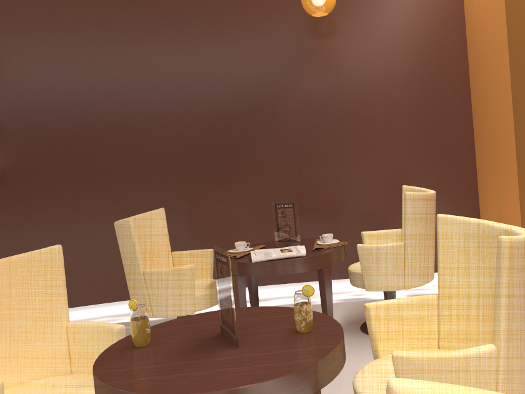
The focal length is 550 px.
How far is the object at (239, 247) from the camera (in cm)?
388.8
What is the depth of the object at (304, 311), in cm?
202.0
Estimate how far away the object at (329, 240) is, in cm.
389.7
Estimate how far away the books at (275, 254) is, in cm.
364.2
